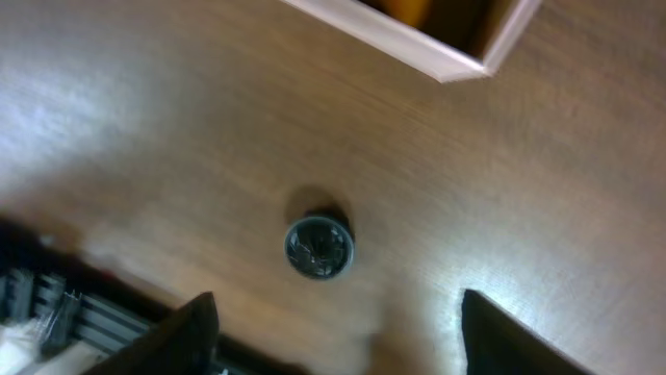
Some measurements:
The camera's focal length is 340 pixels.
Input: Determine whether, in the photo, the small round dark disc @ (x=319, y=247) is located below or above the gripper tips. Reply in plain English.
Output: In the photo, the small round dark disc @ (x=319, y=247) is above the gripper tips.
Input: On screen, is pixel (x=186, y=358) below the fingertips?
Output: Yes.
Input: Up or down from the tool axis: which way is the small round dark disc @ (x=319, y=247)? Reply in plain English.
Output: In gripper coordinates, pointing straight at the small round dark disc @ (x=319, y=247) requires the gripper to move down.
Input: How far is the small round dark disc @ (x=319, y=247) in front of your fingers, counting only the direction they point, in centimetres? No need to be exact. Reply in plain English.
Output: To be level with the small round dark disc @ (x=319, y=247), the gripper must still advance 13 cm.
